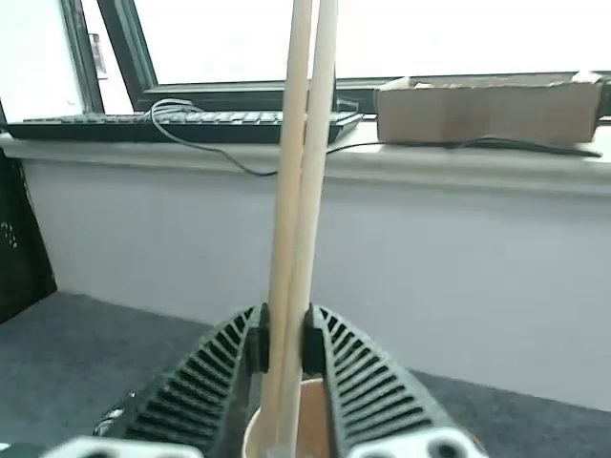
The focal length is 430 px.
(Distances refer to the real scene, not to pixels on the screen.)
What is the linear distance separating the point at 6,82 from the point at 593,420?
90.4cm

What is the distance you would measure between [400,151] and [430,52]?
288 millimetres

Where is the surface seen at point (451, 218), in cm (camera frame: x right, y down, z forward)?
(13.8, -1.2, 44.5)

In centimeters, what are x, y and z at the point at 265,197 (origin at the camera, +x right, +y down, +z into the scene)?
(-6.2, -3.8, 51.4)

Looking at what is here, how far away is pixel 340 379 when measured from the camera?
0.308 ft

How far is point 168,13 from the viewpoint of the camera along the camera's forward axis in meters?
0.757

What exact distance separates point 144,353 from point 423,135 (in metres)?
0.450

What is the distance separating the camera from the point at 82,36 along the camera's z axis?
748mm

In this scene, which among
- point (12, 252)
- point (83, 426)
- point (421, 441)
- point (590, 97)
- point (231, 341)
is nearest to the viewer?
point (421, 441)

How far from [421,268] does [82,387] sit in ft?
1.399

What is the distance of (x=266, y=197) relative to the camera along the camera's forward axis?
51.4cm

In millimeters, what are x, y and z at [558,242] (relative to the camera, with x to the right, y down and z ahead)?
(231, 13, 414)

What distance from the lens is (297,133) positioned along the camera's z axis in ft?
0.368

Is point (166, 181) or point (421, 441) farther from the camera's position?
point (166, 181)

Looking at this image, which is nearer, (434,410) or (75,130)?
(434,410)

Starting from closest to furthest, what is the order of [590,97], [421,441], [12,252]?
[421,441]
[590,97]
[12,252]

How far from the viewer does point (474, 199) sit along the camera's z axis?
43.0cm

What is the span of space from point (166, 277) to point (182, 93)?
1.164 feet

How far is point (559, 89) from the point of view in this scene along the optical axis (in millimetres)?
367

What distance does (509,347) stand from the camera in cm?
46.9

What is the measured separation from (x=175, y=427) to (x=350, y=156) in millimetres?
389

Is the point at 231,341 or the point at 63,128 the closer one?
the point at 231,341

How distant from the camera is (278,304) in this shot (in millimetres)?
121
